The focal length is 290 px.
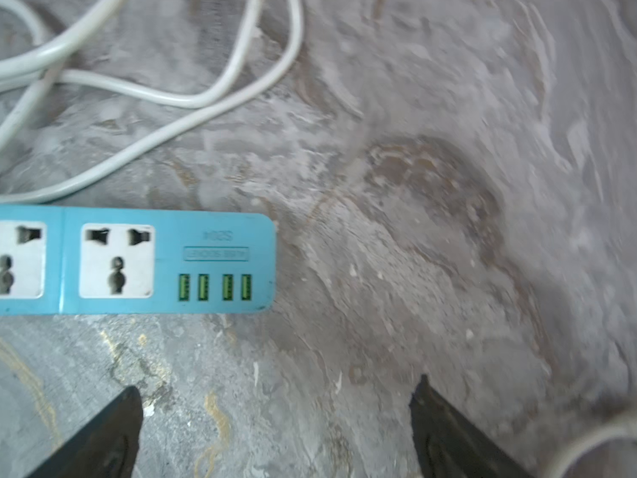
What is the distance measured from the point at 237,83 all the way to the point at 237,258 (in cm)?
10.7

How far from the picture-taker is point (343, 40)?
0.649ft

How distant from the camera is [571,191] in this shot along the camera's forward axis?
9.80 inches

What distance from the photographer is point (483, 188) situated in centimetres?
22.6

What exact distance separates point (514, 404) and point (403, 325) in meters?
0.104

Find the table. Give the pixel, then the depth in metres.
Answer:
(417, 210), 0.210 metres

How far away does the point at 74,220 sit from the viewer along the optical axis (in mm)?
123

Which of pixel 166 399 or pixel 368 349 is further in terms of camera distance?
pixel 368 349

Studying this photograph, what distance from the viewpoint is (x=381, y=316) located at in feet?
0.657

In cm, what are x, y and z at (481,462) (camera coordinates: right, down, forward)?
(3.6, 4.7, 7.0)

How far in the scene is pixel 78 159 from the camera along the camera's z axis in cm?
14.8

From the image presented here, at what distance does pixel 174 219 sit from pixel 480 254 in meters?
0.209

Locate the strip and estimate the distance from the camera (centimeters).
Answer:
[101,261], 12.7 centimeters

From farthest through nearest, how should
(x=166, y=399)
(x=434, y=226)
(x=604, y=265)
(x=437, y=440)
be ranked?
(x=604, y=265) → (x=434, y=226) → (x=166, y=399) → (x=437, y=440)

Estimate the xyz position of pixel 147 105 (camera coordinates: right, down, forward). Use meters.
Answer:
(-0.104, -0.075, 0.160)

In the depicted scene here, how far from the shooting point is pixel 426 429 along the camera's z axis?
0.300ft

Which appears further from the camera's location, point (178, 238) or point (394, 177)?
point (394, 177)

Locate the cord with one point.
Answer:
[156,96]

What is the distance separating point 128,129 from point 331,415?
210 millimetres

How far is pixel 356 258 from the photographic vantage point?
0.196 metres
